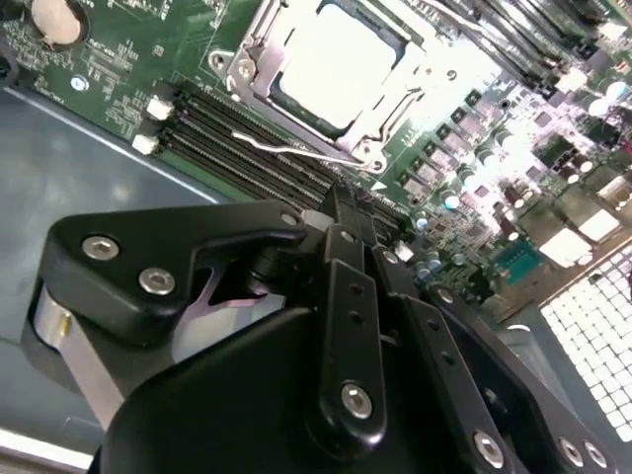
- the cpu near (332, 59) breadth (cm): 4.2
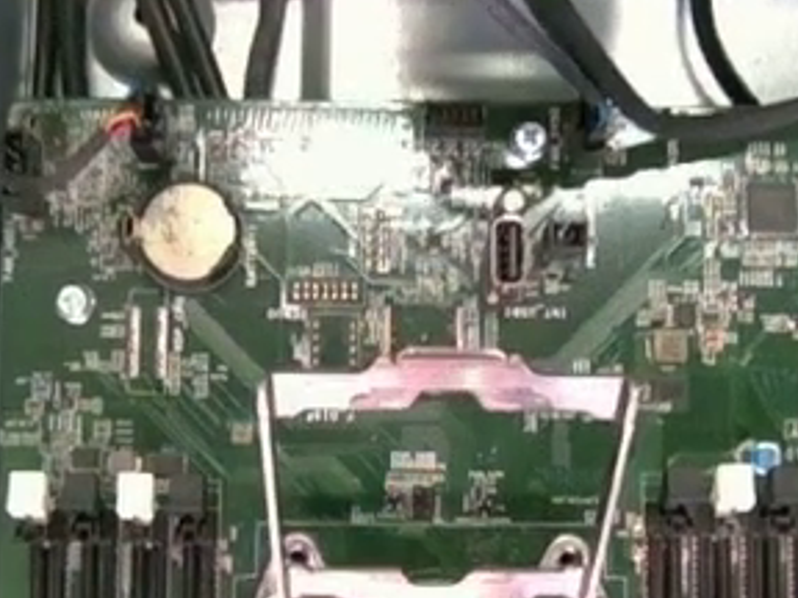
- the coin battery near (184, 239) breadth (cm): 2.2
